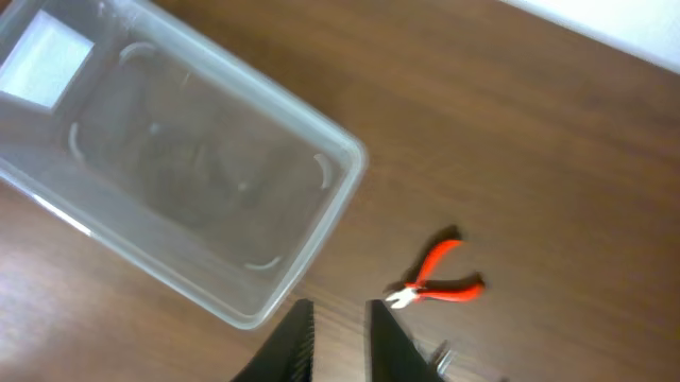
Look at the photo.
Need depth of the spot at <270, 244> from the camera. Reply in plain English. The spot at <270, 244> lies at roughly 38.5 centimeters from the camera.
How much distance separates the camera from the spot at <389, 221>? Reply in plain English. From the viewpoint of this photo, the spot at <389, 221> is 38.9 centimeters away.
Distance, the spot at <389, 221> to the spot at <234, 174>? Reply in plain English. The distance separating the spot at <389, 221> and the spot at <234, 174> is roughly 18.2 centimeters.
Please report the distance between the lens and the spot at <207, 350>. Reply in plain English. The range from the camera to the spot at <207, 350> is 38.2 centimeters.
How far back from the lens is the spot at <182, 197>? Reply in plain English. In camera coordinates, the spot at <182, 197> has a depth of 38.4 centimeters.
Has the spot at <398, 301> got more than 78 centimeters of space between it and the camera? no
